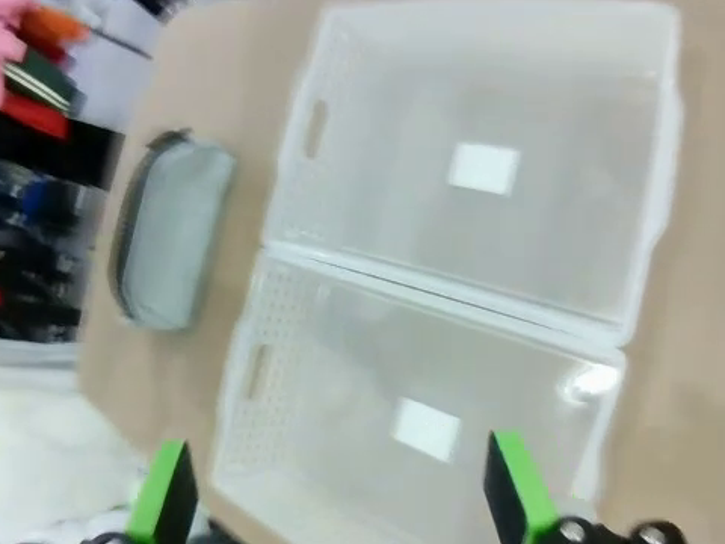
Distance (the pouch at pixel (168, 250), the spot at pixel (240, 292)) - 10.0 centimetres.
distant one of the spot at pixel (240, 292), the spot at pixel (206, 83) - The spot at pixel (206, 83).
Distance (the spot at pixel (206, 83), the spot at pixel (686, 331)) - 59.5 centimetres.
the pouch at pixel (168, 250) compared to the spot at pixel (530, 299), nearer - The spot at pixel (530, 299).
